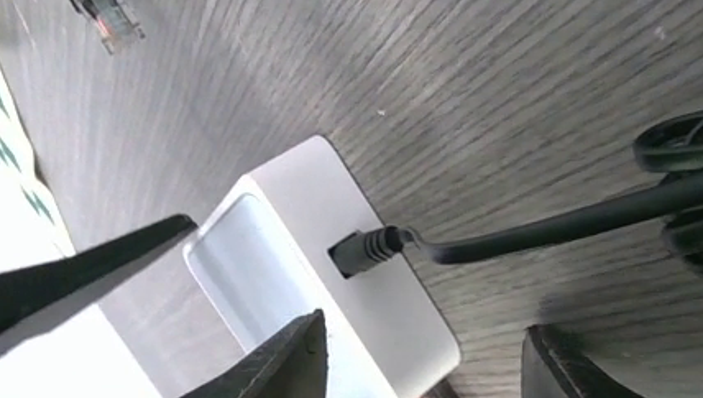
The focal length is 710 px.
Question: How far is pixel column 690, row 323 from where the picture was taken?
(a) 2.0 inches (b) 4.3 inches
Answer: (b) 4.3 inches

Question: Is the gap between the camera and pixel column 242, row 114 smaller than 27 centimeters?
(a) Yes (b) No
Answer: (a) Yes

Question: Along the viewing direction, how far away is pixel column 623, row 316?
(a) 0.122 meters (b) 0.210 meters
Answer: (a) 0.122 meters

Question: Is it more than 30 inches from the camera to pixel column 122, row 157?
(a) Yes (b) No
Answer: (b) No

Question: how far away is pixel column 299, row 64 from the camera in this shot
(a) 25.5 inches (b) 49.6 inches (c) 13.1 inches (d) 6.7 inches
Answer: (d) 6.7 inches

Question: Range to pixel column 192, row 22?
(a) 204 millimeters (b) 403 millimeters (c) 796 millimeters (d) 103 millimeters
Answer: (a) 204 millimeters

